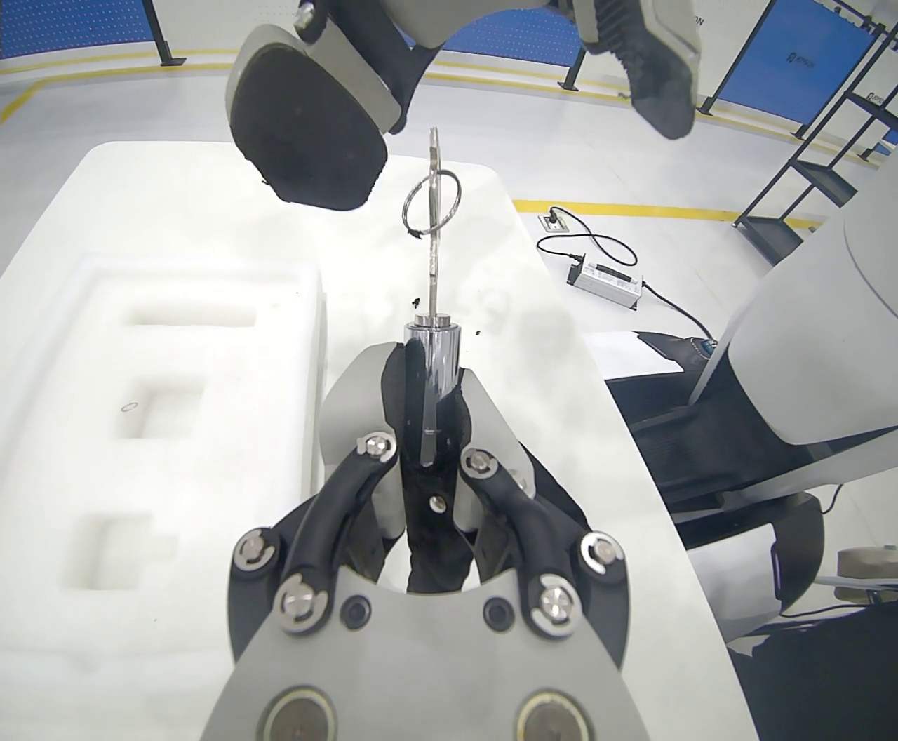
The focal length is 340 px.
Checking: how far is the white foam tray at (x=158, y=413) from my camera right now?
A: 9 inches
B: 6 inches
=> A
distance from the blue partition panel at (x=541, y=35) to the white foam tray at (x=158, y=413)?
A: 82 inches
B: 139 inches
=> B
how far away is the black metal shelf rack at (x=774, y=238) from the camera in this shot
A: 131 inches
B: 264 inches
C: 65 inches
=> C
